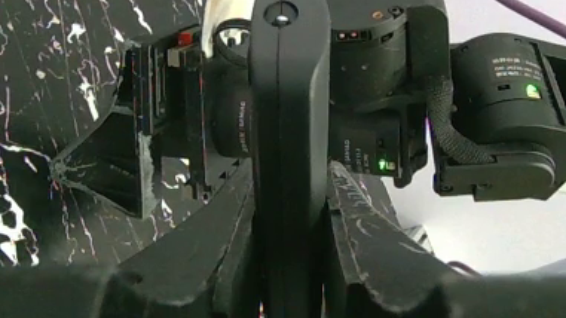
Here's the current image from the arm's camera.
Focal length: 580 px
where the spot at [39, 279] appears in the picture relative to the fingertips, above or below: Below.
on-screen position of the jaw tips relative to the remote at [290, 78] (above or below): Below.
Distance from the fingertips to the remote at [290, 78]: 6.6 cm.
